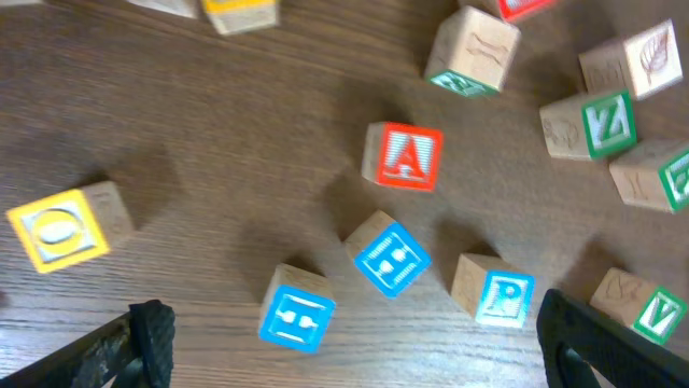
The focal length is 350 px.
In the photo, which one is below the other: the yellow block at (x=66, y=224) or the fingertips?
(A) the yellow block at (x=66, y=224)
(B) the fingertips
B
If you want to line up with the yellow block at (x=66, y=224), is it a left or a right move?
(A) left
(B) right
A
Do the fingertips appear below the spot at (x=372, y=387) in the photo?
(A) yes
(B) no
B
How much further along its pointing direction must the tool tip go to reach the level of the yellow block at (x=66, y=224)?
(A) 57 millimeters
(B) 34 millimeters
A
